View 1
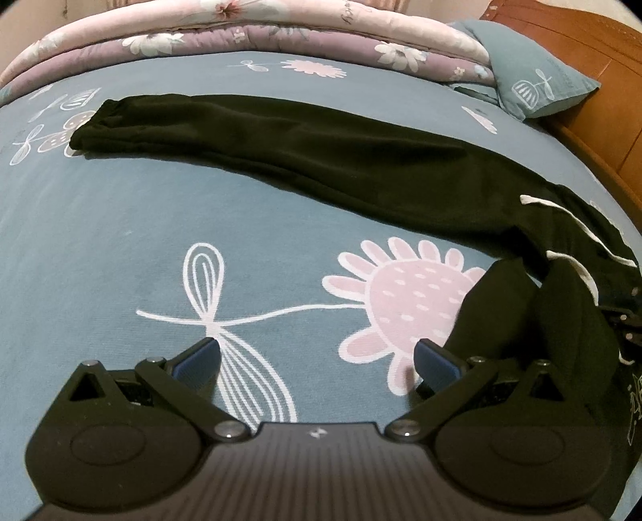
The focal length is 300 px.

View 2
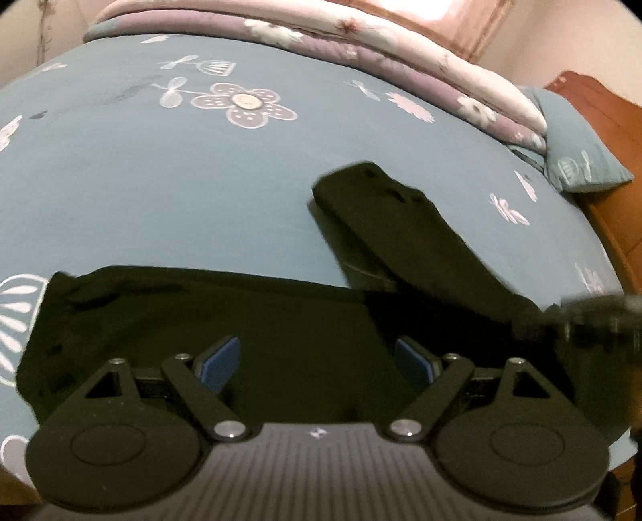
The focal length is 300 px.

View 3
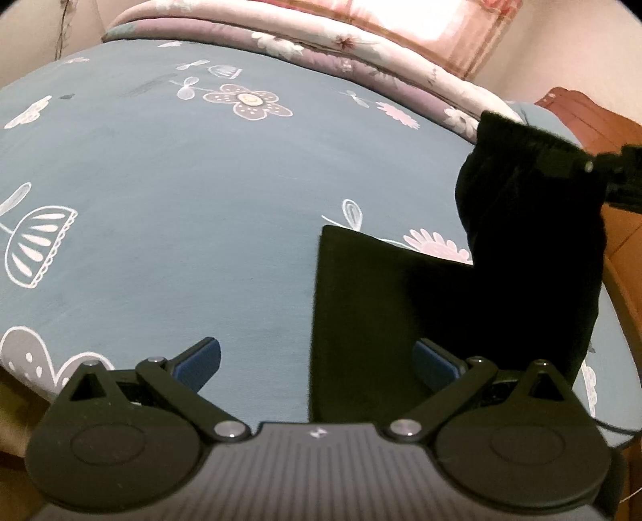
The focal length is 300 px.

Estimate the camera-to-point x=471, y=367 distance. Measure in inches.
3.6
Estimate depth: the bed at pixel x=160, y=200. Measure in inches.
11.0
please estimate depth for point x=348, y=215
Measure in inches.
14.6
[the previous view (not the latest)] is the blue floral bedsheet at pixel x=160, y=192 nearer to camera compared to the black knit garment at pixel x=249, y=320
Nope.
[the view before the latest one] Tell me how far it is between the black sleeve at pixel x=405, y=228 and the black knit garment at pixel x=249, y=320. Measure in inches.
5.9
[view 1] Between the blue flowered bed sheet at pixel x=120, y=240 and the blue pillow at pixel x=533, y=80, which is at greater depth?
blue pillow
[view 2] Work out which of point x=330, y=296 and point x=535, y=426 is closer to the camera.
point x=535, y=426
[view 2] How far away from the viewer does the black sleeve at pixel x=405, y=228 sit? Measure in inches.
9.8
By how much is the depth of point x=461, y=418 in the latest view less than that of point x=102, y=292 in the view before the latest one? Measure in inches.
4.6
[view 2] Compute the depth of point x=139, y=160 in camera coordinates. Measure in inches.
11.3
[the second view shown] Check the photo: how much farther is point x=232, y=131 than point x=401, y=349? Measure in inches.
9.7
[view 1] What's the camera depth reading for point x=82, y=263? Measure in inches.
6.5
